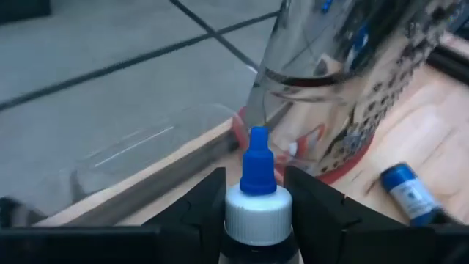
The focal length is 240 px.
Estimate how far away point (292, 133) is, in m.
0.197
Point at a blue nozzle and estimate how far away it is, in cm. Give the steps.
Location: (256, 163)
Endpoints: (257, 126), (257, 195)
Apparent span = 195 - 126 = 69 px
Physical span ≈ 2.7 cm
Distance = focal length × physical span / apparent span = 240 × 2.7 / 69 = 9.4 cm
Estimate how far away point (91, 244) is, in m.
0.035
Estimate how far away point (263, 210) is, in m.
0.080
